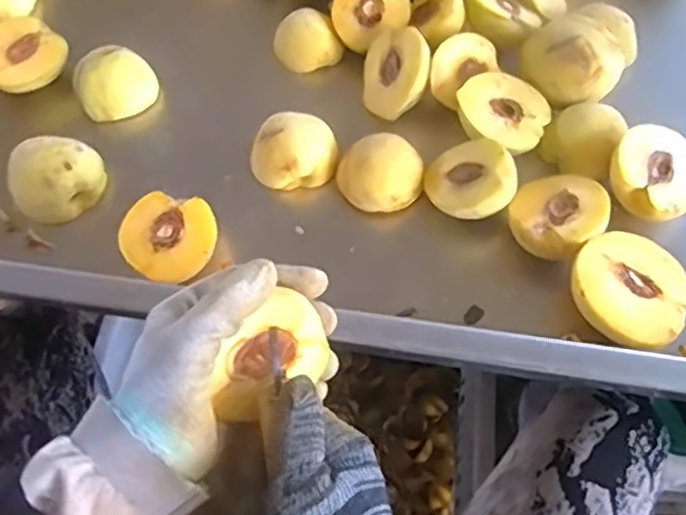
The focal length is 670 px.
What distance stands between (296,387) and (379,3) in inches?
14.22

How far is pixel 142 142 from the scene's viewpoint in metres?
0.555

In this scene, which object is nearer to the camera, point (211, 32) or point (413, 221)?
point (413, 221)

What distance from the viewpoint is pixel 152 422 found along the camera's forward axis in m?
0.322

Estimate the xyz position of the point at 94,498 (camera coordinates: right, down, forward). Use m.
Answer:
(-0.106, 0.103, 0.302)

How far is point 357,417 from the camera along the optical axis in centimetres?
79.5

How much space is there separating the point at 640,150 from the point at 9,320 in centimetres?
48.7

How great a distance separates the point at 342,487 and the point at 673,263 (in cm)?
27.3

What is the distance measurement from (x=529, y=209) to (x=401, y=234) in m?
0.099

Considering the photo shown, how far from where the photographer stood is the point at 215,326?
0.318 m

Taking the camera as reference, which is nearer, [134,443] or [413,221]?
[134,443]

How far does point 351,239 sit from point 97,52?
0.259 metres

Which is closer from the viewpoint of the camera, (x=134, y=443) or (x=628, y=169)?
(x=134, y=443)

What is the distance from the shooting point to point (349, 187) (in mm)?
488

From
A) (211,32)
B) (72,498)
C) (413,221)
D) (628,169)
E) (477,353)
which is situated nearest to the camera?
(72,498)

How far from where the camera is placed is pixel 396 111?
0.522m

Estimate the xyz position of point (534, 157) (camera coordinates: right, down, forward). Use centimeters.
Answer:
(15.2, -8.0, 51.5)

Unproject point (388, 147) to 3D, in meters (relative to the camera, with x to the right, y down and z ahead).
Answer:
(0.034, -0.082, 0.489)

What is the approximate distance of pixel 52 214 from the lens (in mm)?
508

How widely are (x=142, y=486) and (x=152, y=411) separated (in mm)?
33

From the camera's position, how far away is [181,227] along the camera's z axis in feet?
1.561

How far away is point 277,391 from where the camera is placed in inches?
13.22

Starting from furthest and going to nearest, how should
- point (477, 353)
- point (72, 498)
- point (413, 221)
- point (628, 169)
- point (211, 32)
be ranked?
point (211, 32), point (413, 221), point (628, 169), point (477, 353), point (72, 498)
